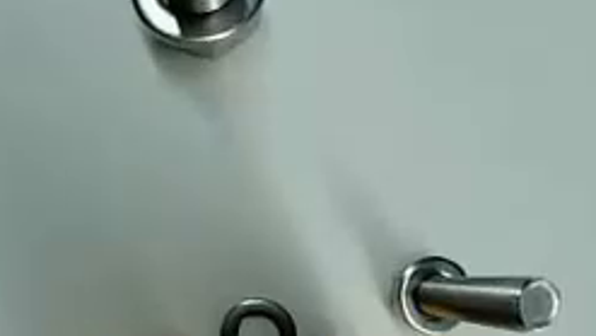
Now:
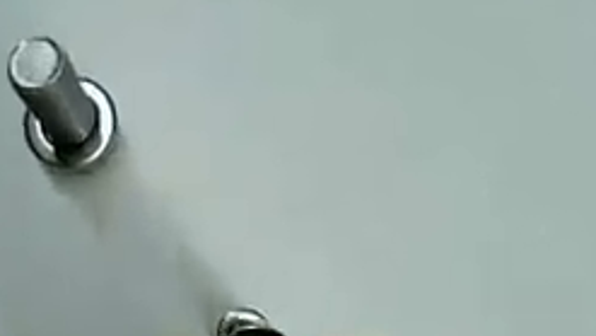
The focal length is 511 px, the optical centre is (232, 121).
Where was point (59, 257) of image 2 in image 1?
[160, 168]
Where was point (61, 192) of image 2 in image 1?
[169, 81]
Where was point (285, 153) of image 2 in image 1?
[460, 51]
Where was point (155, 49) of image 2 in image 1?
out of view
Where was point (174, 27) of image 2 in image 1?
out of view
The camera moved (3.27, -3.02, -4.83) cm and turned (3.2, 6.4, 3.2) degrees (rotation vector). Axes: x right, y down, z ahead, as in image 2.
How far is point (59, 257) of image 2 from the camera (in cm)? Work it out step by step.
Match in image 1: (160, 168)
Lens distortion: too large to triangulate
Depth ~ 18.7 cm
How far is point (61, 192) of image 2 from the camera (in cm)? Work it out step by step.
Match in image 1: (169, 81)
Lens distortion: too large to triangulate
Depth ~ 19.5 cm
